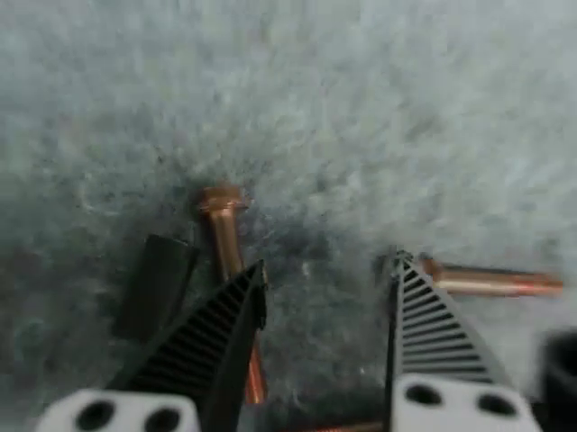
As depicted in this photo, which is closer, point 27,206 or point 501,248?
point 27,206

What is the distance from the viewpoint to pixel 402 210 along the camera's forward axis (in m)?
0.168

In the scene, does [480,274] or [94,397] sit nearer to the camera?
[94,397]

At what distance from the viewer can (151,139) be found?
6.00 inches

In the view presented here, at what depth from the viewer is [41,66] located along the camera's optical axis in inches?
5.97

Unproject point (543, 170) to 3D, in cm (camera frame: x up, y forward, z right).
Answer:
(2.1, 19.0, 11.9)

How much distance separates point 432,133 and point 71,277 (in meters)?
0.155

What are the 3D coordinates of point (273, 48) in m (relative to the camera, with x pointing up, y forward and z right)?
(0.073, 0.177, -0.006)

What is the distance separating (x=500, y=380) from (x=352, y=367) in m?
0.078

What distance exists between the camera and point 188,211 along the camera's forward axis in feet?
0.484

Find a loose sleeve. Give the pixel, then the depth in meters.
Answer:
(158, 286), 0.128 meters

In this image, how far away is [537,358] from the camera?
6.40 inches

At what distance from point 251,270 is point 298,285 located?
30mm

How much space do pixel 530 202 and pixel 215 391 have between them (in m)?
0.165

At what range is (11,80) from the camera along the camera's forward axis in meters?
0.147

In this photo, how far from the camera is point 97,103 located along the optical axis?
152 mm

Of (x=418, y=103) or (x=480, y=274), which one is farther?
(x=418, y=103)

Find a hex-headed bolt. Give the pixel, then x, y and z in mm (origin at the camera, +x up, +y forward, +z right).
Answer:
(224, 234), at (-6, 139, -22)

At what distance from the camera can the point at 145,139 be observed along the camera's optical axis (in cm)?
15.2
